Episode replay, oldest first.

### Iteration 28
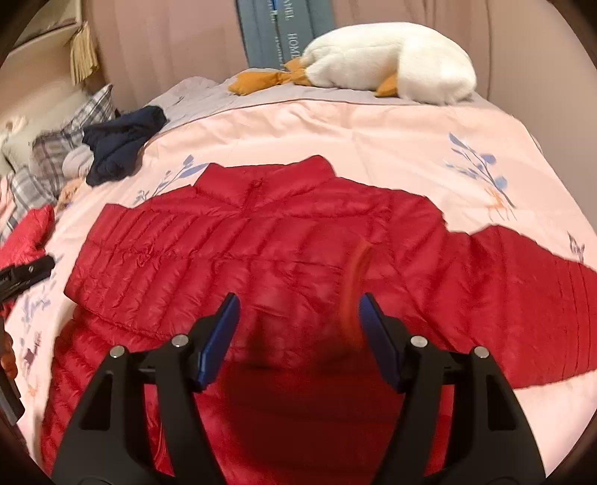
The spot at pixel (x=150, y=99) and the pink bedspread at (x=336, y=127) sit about 1.33 m from each other.
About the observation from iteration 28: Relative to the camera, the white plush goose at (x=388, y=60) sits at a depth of 0.39 m.

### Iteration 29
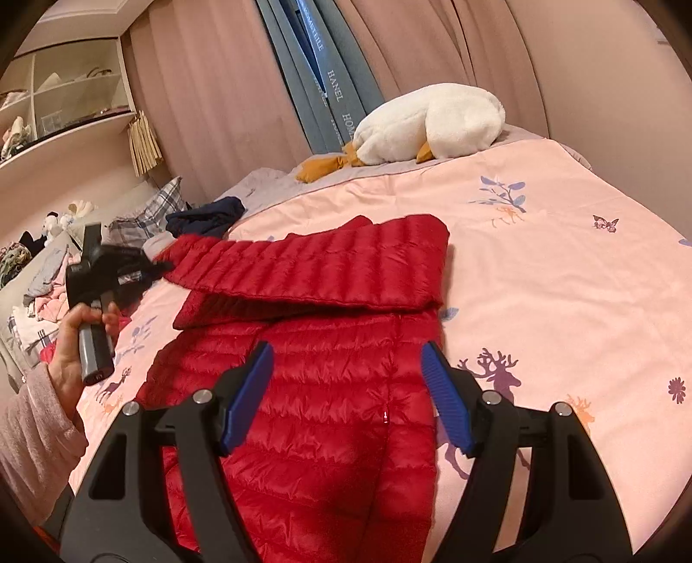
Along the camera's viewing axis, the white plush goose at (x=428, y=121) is 0.59 m out.
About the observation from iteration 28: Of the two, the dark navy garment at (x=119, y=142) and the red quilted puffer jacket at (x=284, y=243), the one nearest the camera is the red quilted puffer jacket.
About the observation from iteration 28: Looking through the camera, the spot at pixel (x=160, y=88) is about 0.97 m away.
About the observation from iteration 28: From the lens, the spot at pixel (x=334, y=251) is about 0.17 m away.
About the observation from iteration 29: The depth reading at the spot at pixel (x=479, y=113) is 0.56 m.
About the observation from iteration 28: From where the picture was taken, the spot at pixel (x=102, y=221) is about 0.24 m away.
